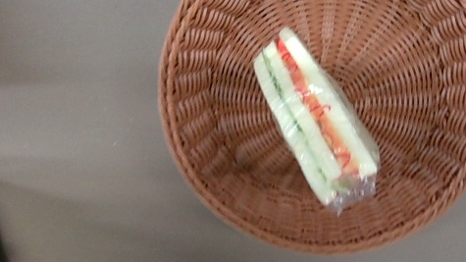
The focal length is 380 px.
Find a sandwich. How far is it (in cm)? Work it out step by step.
Position in the image: (315, 125)
Endpoints: (284, 137), (347, 99)
Apparent size = √((347 - 284)² + (137 - 99)²) = 74 px
Actual size ≈ 5.7 cm
Distance = focal length · actual size / apparent size = 380 · 5.7 / 74 = 29.3 cm
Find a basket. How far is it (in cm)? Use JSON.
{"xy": [443, 71], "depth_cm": 34.5}
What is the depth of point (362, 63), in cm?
34.5
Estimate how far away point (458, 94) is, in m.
0.34
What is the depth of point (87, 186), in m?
0.44
